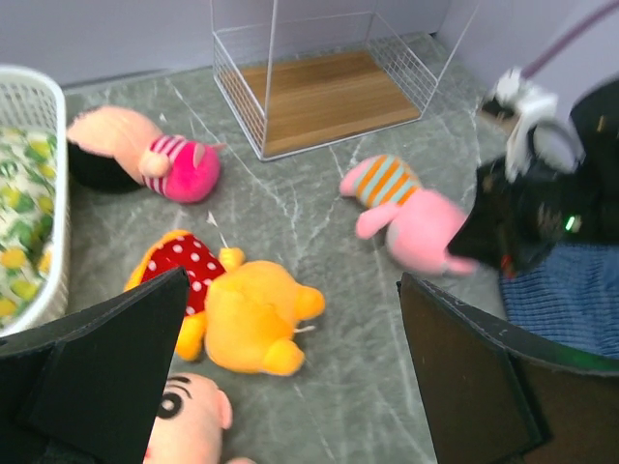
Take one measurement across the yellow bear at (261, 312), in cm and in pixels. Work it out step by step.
Actual size ≈ 10.8 cm
Endpoints: (241, 371), (278, 265)
Size in the image = √((278 − 241)² + (371 − 265)²) = 112 px
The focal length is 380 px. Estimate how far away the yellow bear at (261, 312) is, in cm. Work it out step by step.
Depth = focal length × actual size / size in the image = 380 × 10.8 / 112 = 36.6 cm
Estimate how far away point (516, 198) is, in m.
0.299
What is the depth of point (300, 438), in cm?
37.3
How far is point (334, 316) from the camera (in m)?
0.445
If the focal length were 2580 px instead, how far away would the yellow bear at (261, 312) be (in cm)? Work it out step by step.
Depth = focal length × actual size / size in the image = 2580 × 10.8 / 112 = 248.8 cm
